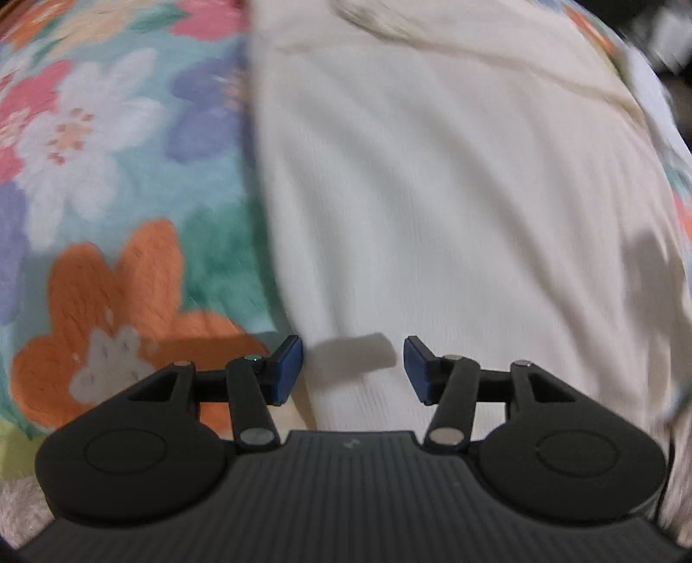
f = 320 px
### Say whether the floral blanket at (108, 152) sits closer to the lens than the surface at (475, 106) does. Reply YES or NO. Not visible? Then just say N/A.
YES

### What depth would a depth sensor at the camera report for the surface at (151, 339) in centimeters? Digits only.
15.9

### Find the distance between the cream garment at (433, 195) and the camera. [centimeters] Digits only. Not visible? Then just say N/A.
19.8

